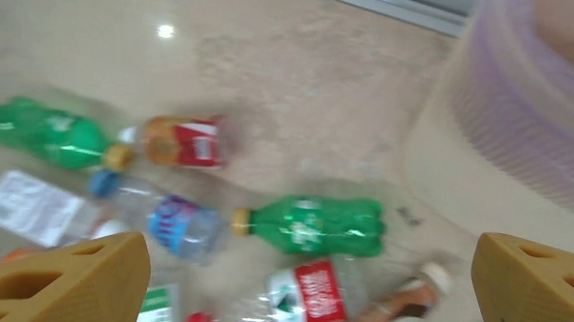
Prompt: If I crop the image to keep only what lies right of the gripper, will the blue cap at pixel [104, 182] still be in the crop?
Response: no

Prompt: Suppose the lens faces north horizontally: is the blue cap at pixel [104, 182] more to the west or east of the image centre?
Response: west

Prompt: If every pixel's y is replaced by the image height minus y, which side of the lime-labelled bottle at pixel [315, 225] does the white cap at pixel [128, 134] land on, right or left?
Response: left

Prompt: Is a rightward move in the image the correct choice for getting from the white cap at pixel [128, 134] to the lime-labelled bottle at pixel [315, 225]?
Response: yes

